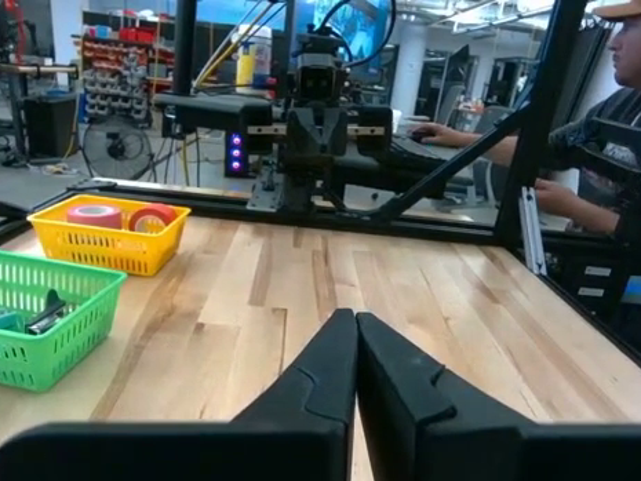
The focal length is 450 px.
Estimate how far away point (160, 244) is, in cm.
55.7
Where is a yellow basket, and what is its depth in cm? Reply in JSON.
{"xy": [124, 250], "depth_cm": 55.0}
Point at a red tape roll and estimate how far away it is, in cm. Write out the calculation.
Location: (159, 214)
Opposite edges: (131, 218), (175, 218)
Size in pixels = 175 − 131 = 44 px
Actual size ≈ 5.9 cm
Depth = focal length × actual size ÷ size in pixels = 450 × 5.9 ÷ 44 = 60.3 cm
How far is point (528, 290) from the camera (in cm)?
67.1
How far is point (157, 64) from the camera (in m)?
3.74
